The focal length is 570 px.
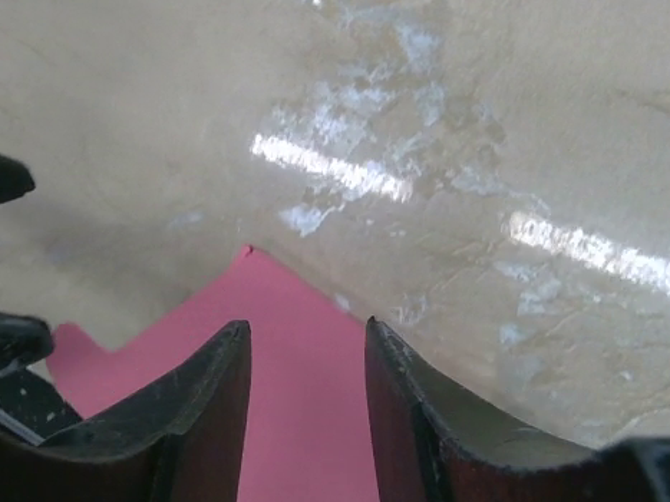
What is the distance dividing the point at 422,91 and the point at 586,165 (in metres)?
0.081

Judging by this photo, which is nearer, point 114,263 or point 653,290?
point 653,290

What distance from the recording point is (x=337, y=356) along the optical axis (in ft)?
0.859

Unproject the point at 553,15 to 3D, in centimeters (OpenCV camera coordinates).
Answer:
(9.7, -10.6, 25.8)

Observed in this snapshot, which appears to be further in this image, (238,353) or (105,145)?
(105,145)

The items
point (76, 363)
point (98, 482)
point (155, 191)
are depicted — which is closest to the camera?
point (98, 482)

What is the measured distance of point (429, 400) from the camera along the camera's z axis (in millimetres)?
90

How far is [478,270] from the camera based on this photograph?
0.833ft

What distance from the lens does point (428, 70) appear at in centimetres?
27.3

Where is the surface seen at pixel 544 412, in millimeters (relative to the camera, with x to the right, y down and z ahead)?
(87, 68, 238)

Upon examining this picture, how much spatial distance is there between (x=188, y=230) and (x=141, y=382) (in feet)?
0.379

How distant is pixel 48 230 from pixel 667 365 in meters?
0.332

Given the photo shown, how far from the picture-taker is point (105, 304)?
31.7 centimetres

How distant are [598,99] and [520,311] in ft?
0.319

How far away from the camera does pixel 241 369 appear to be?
132 mm

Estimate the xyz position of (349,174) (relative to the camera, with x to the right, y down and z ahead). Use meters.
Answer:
(0.007, -0.038, 0.279)

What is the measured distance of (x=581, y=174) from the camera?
246 millimetres

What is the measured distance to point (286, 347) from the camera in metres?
0.263

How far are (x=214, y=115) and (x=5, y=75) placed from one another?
0.560 ft

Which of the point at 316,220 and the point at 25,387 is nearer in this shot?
the point at 316,220

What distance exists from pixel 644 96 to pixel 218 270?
212 mm

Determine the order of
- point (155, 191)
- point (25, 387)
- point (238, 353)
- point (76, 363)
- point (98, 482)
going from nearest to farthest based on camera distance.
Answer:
point (98, 482)
point (238, 353)
point (76, 363)
point (155, 191)
point (25, 387)

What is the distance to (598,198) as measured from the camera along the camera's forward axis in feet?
0.794
